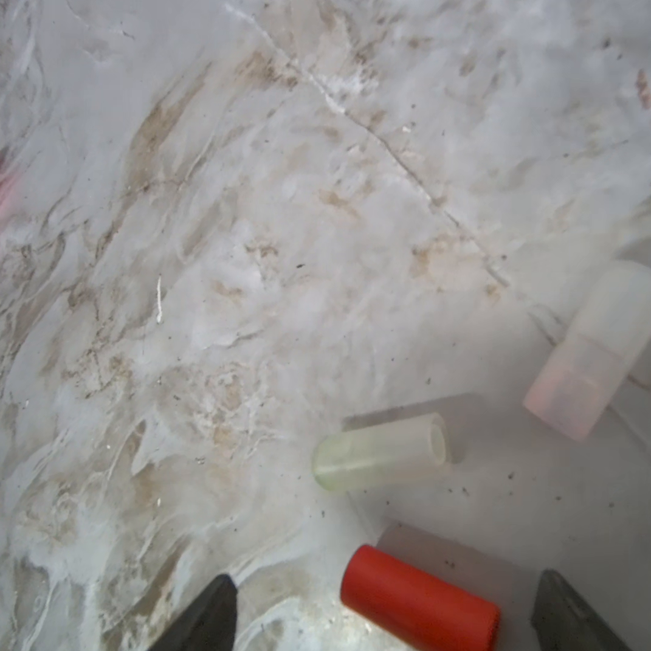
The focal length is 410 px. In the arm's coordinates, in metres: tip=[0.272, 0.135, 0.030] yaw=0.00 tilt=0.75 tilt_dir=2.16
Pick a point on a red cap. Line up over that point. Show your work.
Red cap: at (421, 615)
Going straight down, the gripper lands at: (400, 586)
Offset right in the picture ≈ 0.006 m
Offset up in the picture ≈ -0.005 m
Picture right, in the arm's axes = (cos(yaw), sin(yaw)) = (cos(0.00), sin(0.00)) = (1.000, 0.000)
Picture up, in the arm's axes = (-sin(yaw), cos(yaw)) = (0.000, 1.000)
Move = offset right × picture right + offset up × picture up = 0.006 × (1.000, 0.000) + (-0.005) × (0.000, 1.000) = (0.006, -0.005) m
Target = tip + move = (0.272, 0.135) + (0.006, -0.005) = (0.278, 0.130) m
Length of the move = √(0.006² + (-0.005)²) = 0.008 m
Lined up already (within 0.02 m)? 0.008 < 0.02, so yes
